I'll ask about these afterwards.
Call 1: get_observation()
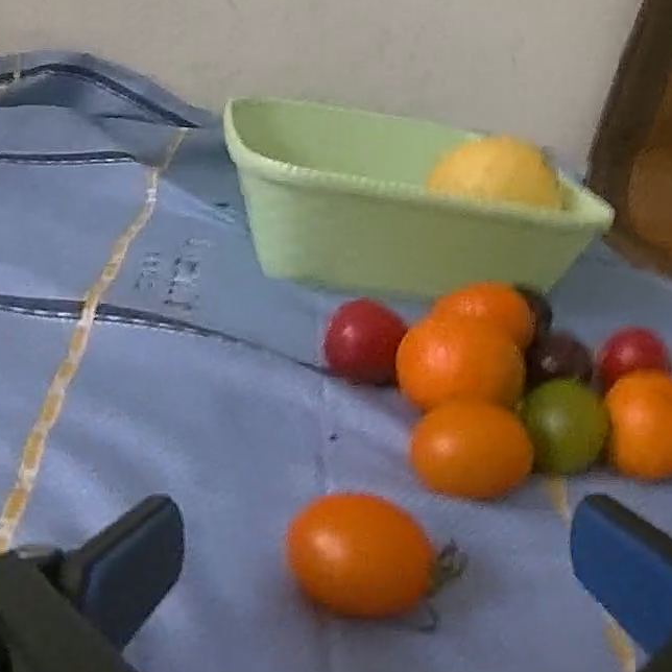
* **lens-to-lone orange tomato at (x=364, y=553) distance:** 16.5 centimetres
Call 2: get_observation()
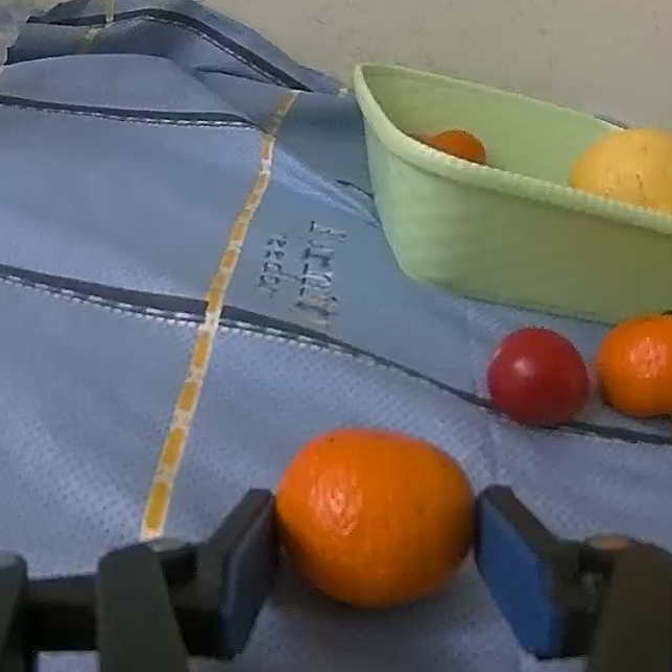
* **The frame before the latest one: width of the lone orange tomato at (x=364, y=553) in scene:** 3.6 centimetres
